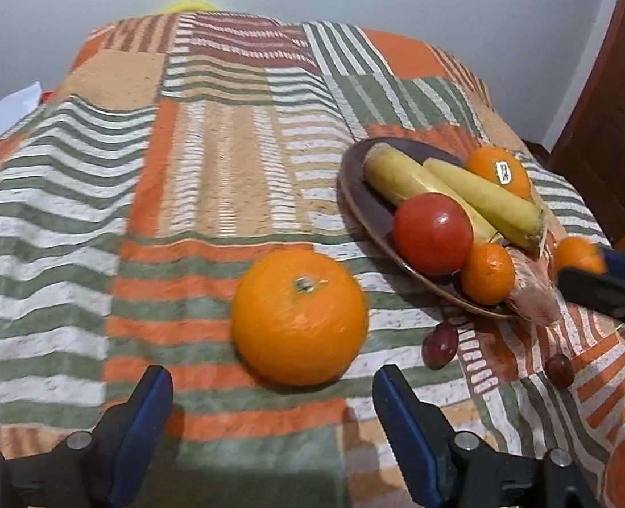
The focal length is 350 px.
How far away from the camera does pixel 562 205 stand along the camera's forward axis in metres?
0.35

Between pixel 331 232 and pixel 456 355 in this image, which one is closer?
pixel 456 355

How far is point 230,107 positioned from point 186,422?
29.3 cm

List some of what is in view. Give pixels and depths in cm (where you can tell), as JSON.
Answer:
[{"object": "pink wrapper", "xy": [536, 291], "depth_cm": 18.6}, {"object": "red tomato", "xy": [433, 232], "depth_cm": 18.5}, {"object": "plate", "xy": [356, 193], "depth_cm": 23.1}, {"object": "held mandarin", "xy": [578, 254]}, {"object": "large orange", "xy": [299, 316], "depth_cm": 13.9}]

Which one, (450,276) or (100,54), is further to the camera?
(100,54)

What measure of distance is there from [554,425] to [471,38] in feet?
5.47

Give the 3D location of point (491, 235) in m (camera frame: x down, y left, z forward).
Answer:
(-0.014, -0.122, 0.215)

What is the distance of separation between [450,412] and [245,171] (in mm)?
210

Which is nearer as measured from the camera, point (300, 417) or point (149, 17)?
point (300, 417)

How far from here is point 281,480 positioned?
0.413 ft

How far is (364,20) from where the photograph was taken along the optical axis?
1.15 meters

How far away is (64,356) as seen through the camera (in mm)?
126

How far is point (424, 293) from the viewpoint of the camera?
0.21m

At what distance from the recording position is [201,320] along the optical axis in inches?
6.63

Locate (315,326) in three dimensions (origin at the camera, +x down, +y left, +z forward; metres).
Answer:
(0.029, -0.001, 0.140)

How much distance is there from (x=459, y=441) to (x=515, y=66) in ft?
6.53

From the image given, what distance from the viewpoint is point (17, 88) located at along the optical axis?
880mm

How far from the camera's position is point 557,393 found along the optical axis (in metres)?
0.18
